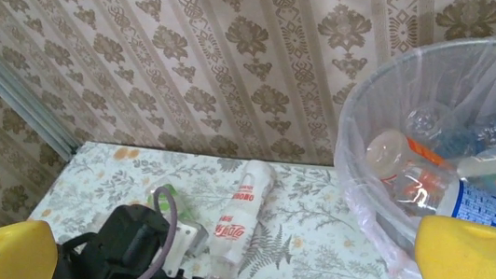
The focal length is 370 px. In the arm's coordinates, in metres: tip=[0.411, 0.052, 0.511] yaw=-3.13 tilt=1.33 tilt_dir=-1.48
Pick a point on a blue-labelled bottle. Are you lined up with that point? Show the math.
Blue-labelled bottle: at (471, 200)
Spot straight below the gripper: below the picture
Error right in the picture ~ 0.135 m
Error up in the picture ~ 0.127 m
Picture right, in the arm's axes = (cos(yaw), sin(yaw)) = (cos(-3.13), sin(-3.13)) = (-1.000, -0.012)
Picture up, in the arm's axes = (-sin(yaw), cos(yaw)) = (0.012, -1.000)
Move = error right * picture right + error up * picture up = 0.135 * (-1.000, -0.012) + 0.127 * (0.012, -1.000) = (-0.133, -0.129) m
Target = tip + move = (0.411, 0.052) + (-0.133, -0.129) = (0.278, -0.077) m
Length of the move = sqrt((-0.133)**2 + (-0.129)**2) = 0.185 m
Lined up (within 0.02 m)? 0.185 >= 0.02, so no
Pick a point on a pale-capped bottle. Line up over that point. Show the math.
Pale-capped bottle: at (397, 153)
Spot straight below the gripper: below the picture
Error right in the picture ~ 0.102 m
Error up in the picture ~ 0.209 m
Picture right, in the arm's axes = (cos(yaw), sin(yaw)) = (cos(-3.13), sin(-3.13)) = (-1.000, -0.012)
Picture up, in the arm's axes = (-sin(yaw), cos(yaw)) = (0.012, -1.000)
Move = error right * picture right + error up * picture up = 0.102 * (-1.000, -0.012) + 0.209 * (0.012, -1.000) = (-0.099, -0.210) m
Target = tip + move = (0.411, 0.052) + (-0.099, -0.210) = (0.312, -0.158) m
Length of the move = sqrt((-0.099)**2 + (-0.210)**2) = 0.232 m
Already lined up (within 0.02 m)? 0.232 >= 0.02, so no
